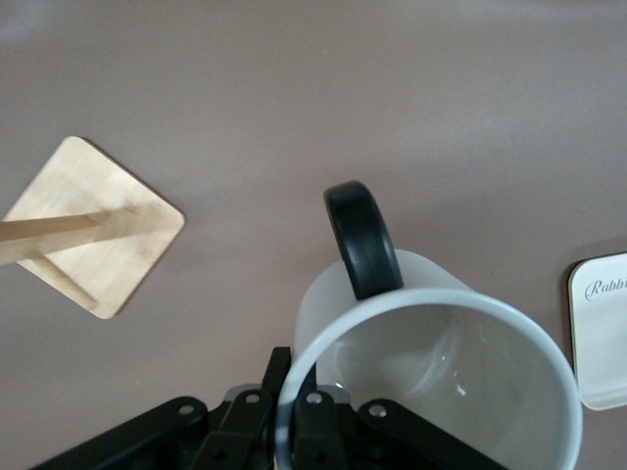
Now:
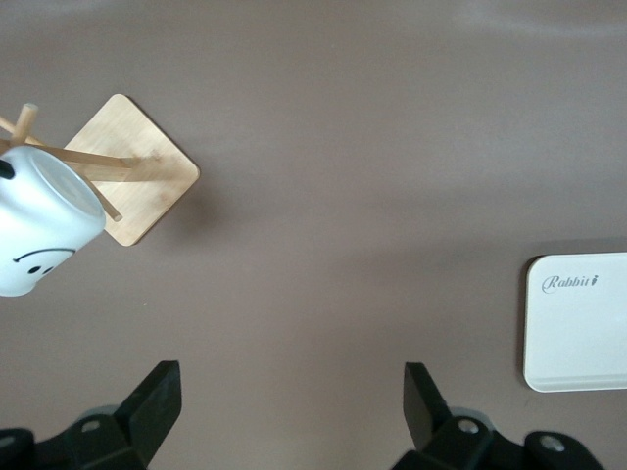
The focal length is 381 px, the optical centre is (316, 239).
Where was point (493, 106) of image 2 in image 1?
[511, 102]
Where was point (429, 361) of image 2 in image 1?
[474, 395]
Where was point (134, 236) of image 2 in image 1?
[114, 305]
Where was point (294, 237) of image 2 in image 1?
[306, 279]
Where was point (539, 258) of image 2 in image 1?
[579, 263]
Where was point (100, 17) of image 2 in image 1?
[35, 43]
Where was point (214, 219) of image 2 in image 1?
[209, 272]
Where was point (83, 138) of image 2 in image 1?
[34, 195]
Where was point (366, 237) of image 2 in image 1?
hidden
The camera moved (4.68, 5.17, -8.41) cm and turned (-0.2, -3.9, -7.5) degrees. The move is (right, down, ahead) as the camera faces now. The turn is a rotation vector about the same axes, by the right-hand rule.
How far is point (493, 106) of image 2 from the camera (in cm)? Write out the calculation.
In image 1: (511, 102)
Lens distortion: small
Without the rotation = (511, 102) rotated by (0.2, 3.9, 7.5) degrees = (562, 124)
Shift in x = 562 - 493 = 69 px
Pixels from centre = 562 - 316 = 246 px
Depth = (focal length × move right - pixels from centre × move ahead) / shift = (381 × 4.68 - 246 × (-8.41)) / 69 = (1783.08 - (-2068.86)) / 69 = 3851.94 / 69 = 55.8 cm
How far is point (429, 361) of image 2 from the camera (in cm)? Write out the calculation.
In image 1: (474, 395)
Lens distortion: small
Without the rotation = (474, 395) rotated by (0.2, 3.9, 7.5) degrees = (482, 420)
Shift in y = 420 - 361 = 59 px
Pixels from centre = 420 - 239 = 181 px
Depth = (focal length × move down - pixels from centre × move ahead) / shift = (381 × 5.17 - 181 × (-8.41)) / 59 = (1969.77 - (-1522.21)) / 59 = 3491.98 / 59 = 59.2 cm
